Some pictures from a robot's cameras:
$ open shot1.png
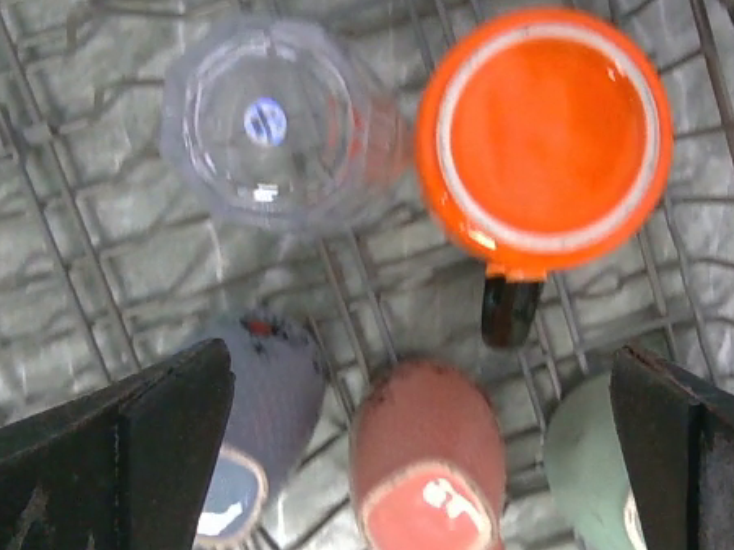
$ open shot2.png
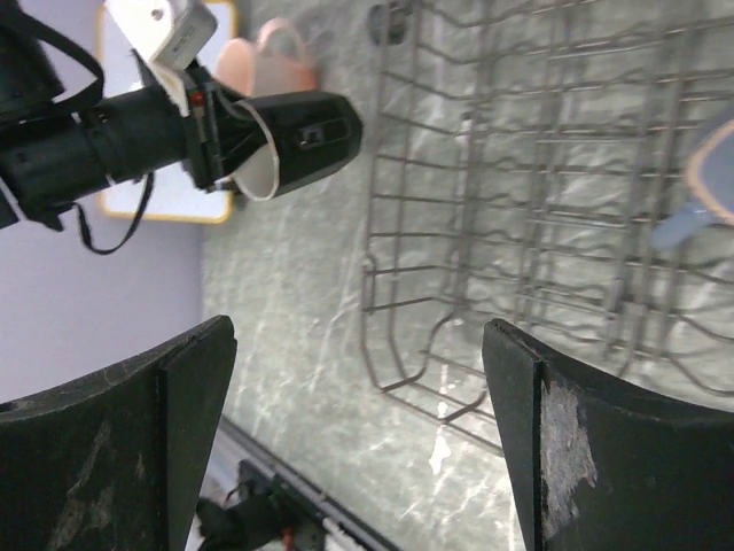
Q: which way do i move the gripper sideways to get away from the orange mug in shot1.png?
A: left
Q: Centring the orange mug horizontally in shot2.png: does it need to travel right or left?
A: right
